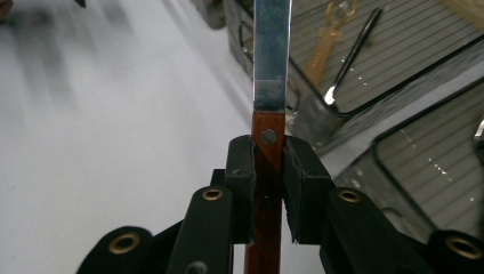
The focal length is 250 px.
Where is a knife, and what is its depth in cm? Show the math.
Pixel: (264, 69)
Opposite edges: (251, 136), (283, 137)
Size in pixels = sqrt((283 - 251)^2 + (137 - 136)^2) = 32 px
Real size: about 1.2 cm
Depth = focal length * real size / size in pixels = 250 * 1.2 / 32 = 9.4 cm
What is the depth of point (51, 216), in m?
0.202
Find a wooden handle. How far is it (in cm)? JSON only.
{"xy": [263, 252], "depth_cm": 9.1}
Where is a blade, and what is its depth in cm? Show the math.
Pixel: (264, 14)
Opposite edges: (254, 55), (288, 56)
Size in pixels = sqrt((288 - 254)^2 + (56 - 55)^2) = 34 px
Real size: about 1.1 cm
Depth = focal length * real size / size in pixels = 250 * 1.1 / 34 = 8.1 cm
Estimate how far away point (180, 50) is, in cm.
27.1
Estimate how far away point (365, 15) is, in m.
0.278
